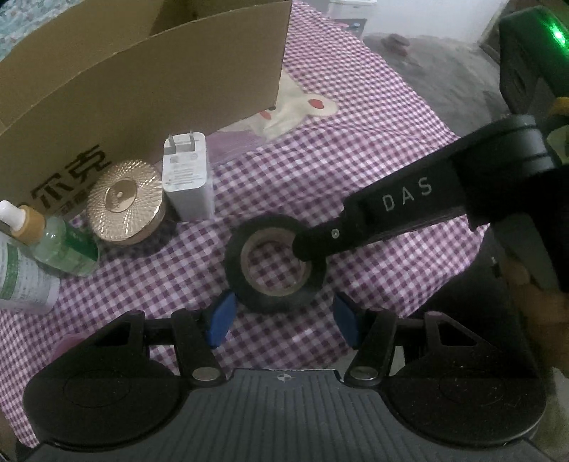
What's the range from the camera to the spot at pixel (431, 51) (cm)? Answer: 127.4cm, roughly.
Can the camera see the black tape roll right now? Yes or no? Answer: yes
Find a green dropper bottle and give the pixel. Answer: (57, 242)
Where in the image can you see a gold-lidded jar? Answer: (125, 203)
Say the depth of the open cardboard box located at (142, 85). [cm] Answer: 12.5cm or so.
